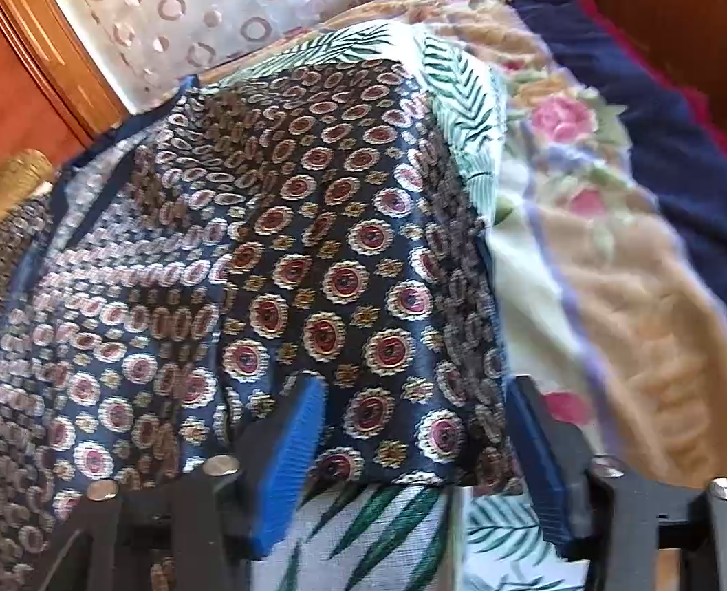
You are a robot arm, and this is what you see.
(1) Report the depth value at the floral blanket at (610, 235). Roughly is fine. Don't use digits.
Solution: forty-four centimetres
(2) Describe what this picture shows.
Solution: A gripper with blue-lined fingers is held over a mix of patterned fabrics, including a shiny medallion print, a leaf print and a floral print.
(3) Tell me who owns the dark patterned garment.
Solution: The photo can't tell me that.
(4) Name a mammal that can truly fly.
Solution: A bat is a mammal that can truly fly.
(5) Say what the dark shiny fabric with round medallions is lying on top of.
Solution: A white item with green leaf prints
